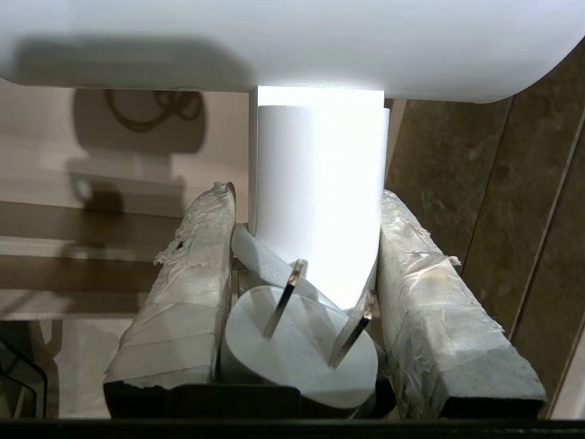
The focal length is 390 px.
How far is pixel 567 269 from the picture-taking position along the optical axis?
396 mm

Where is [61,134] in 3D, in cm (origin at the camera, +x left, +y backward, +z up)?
(29.4, -48.0, 10.9)

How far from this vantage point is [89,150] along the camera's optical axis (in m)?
0.488

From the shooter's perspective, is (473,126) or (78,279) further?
(473,126)

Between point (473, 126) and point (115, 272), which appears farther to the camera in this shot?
point (473, 126)

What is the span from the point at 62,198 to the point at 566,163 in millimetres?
581

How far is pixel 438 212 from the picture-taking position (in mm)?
547

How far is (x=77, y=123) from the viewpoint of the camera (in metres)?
0.473

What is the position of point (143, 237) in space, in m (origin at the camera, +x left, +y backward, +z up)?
(0.170, -0.438, -0.020)

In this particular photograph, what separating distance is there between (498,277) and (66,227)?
48.7cm

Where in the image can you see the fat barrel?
(273, 42)

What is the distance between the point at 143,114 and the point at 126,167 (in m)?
0.072

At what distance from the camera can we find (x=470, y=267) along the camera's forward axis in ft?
1.614

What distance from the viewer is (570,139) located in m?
0.404

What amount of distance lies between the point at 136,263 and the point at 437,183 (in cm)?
40.6

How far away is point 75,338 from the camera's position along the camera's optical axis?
0.763m

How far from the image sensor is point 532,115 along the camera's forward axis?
0.441 metres
